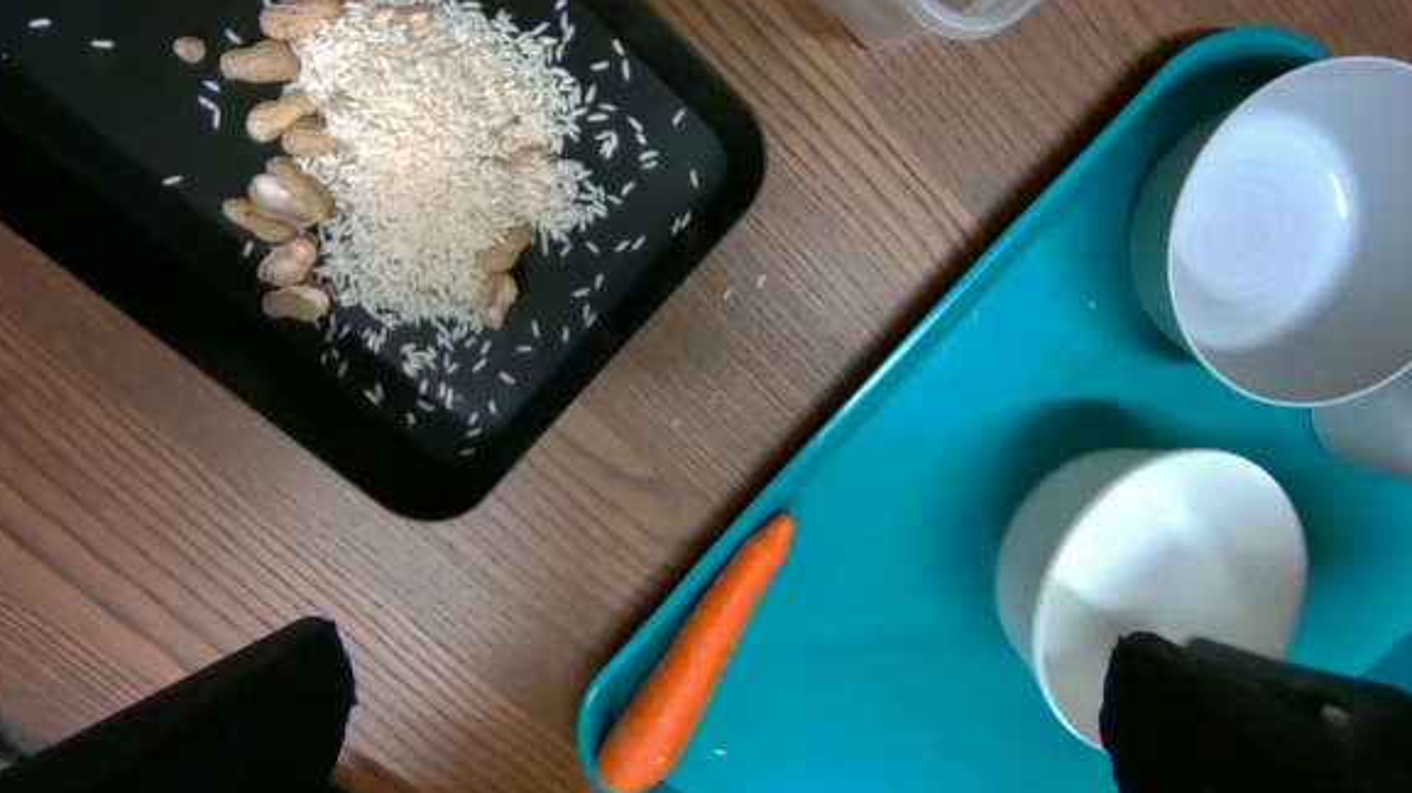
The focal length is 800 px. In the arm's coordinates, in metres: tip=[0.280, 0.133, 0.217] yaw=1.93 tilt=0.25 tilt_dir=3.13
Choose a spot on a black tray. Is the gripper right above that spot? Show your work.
Black tray: pixel (77, 121)
Going straight down, the gripper lands at: (673, 340)
Error right in the picture ~ -0.208 m
Error up in the picture ~ 0.079 m
Picture right, in the arm's axes = (cos(yaw), sin(yaw)) = (cos(1.93), sin(1.93)) = (-0.352, 0.936)
Picture up, in the arm's axes = (-sin(yaw), cos(yaw)) = (-0.936, -0.352)
Move = error right * picture right + error up * picture up = -0.208 * (-0.352, 0.936) + 0.079 * (-0.936, -0.352) = (-0.001, -0.222) m
Goal = tip + move = (0.280, 0.133) + (-0.001, -0.222) = (0.279, -0.089) m
Distance to move = sqrt((-0.001)**2 + (-0.222)**2) = 0.222 m
Lined up (within 0.02 m)? 0.222 >= 0.02, so no
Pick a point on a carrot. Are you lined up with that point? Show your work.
Carrot: pixel (647, 742)
Going straight down, the gripper lands at: (673, 340)
Error right in the picture ~ -0.011 m
Error up in the picture ~ -0.160 m
Picture right, in the arm's axes = (cos(yaw), sin(yaw)) = (cos(1.93), sin(1.93)) = (-0.352, 0.936)
Picture up, in the arm's axes = (-sin(yaw), cos(yaw)) = (-0.936, -0.352)
Move = error right * picture right + error up * picture up = -0.011 * (-0.352, 0.936) + (-0.160) * (-0.936, -0.352) = (0.154, 0.046) m
Goal = tip + move = (0.280, 0.133) + (0.154, 0.046) = (0.434, 0.179) m
Distance to move = sqrt(0.154**2 + 0.046**2) = 0.161 m
Lined up (within 0.02 m)? 0.161 >= 0.02, so no
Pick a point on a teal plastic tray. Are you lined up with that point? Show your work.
Teal plastic tray: pixel (877, 718)
Going straight down, the gripper lands at: (673, 340)
Error right in the picture ~ 0.093 m
Error up in the picture ~ -0.174 m
Picture right, in the arm's axes = (cos(yaw), sin(yaw)) = (cos(1.93), sin(1.93)) = (-0.352, 0.936)
Picture up, in the arm's axes = (-sin(yaw), cos(yaw)) = (-0.936, -0.352)
Move = error right * picture right + error up * picture up = 0.093 * (-0.352, 0.936) + (-0.174) * (-0.936, -0.352) = (0.130, 0.148) m
Goal = tip + move = (0.280, 0.133) + (0.130, 0.148) = (0.410, 0.281) m
Distance to move = sqrt(0.130**2 + 0.148**2) = 0.197 m
Lined up (within 0.02 m)? 0.197 >= 0.02, so no
